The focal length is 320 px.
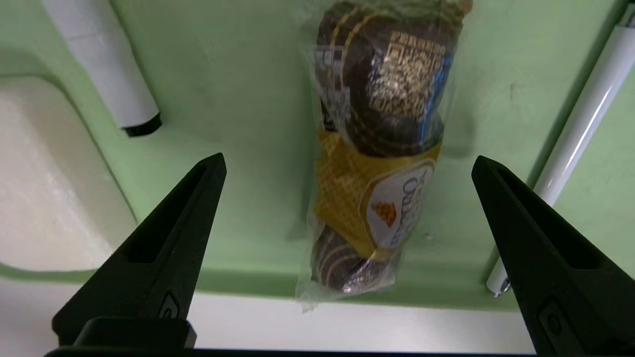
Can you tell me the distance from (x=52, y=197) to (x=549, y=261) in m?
0.166

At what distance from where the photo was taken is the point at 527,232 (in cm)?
8.4

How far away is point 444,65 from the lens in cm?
8.7

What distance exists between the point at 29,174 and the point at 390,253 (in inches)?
5.41

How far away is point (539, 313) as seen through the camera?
7.9 centimetres

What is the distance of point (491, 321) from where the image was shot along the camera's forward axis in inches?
7.70

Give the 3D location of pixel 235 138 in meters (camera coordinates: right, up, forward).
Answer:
(-0.035, 0.018, 0.133)

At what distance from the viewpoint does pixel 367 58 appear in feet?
0.276

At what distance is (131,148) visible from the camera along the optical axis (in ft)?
0.458

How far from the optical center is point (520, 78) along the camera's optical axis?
0.112m

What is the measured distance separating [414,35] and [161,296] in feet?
0.282

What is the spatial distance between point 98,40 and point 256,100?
5.3cm

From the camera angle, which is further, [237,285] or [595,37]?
[237,285]

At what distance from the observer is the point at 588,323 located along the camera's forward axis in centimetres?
6.4

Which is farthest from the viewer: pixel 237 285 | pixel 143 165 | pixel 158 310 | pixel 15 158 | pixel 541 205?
pixel 237 285

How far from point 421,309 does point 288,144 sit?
133 mm

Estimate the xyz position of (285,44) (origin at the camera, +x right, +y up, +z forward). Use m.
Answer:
(-0.012, 0.047, 0.111)

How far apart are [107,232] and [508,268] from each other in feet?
0.514

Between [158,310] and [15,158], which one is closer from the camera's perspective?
[158,310]

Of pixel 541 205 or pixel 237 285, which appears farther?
pixel 237 285

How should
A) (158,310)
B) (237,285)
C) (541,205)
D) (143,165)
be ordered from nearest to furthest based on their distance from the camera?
1. (158,310)
2. (541,205)
3. (143,165)
4. (237,285)

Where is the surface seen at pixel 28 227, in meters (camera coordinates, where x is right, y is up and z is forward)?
(-0.122, -0.020, 0.134)

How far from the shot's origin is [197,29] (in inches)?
4.33
